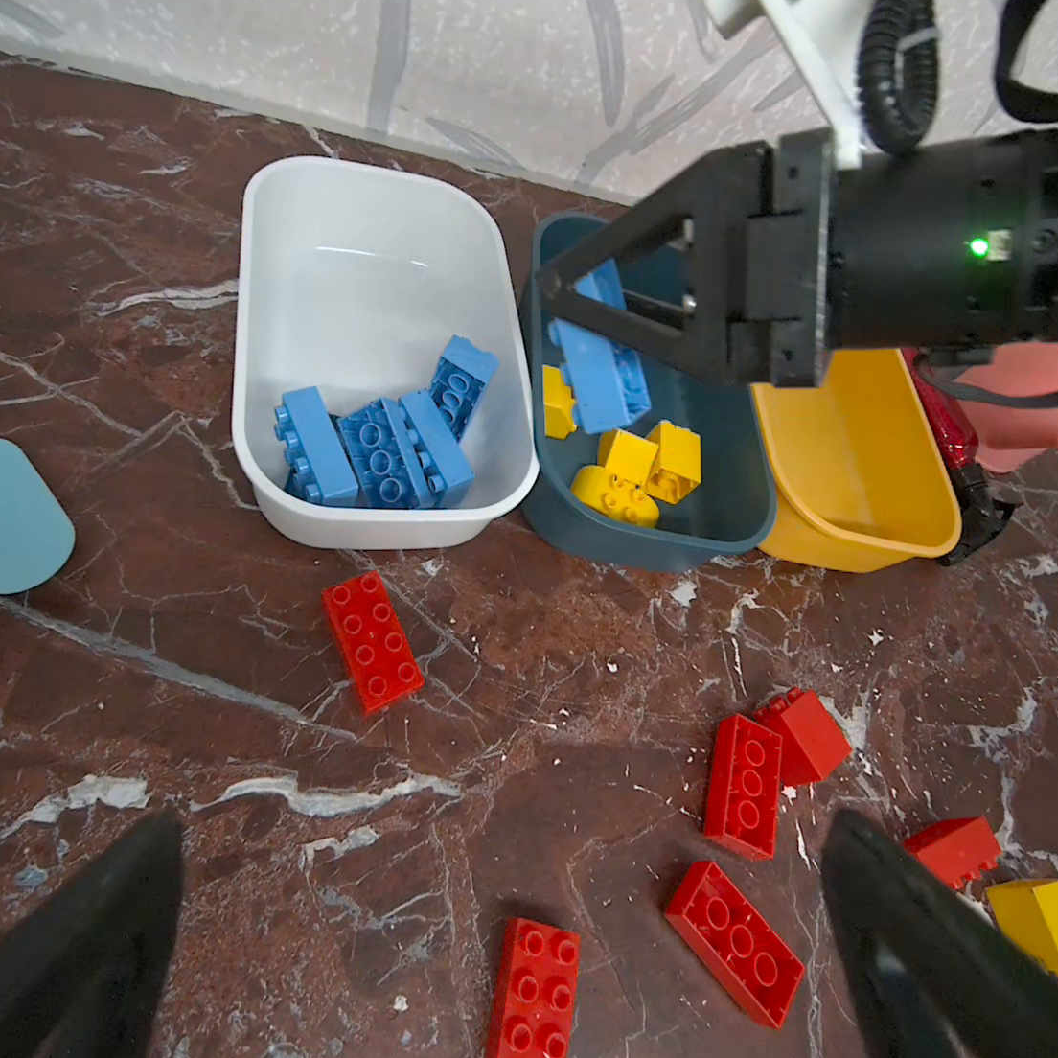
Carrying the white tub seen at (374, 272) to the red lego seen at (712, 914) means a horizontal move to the right in the frame.
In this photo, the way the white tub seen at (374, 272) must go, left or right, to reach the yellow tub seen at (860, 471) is right.
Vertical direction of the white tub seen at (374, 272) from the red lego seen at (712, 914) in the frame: up
